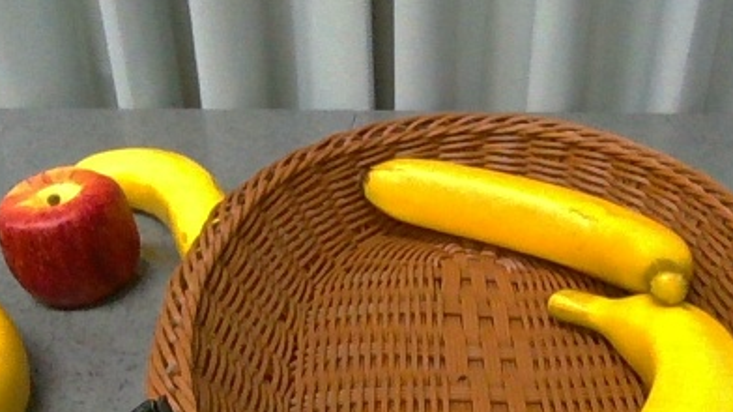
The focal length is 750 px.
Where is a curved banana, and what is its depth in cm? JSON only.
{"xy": [571, 227], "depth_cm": 37.2}
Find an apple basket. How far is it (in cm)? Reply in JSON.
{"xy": [384, 399], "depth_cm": 31.6}
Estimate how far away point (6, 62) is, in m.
0.637
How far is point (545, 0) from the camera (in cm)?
61.1
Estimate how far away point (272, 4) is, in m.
0.634
